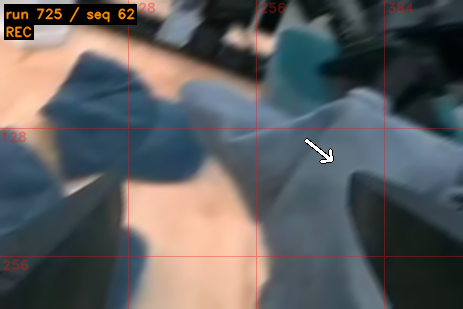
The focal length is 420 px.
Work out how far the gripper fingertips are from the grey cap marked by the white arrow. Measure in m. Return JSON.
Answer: {"answer_m": 0.076}
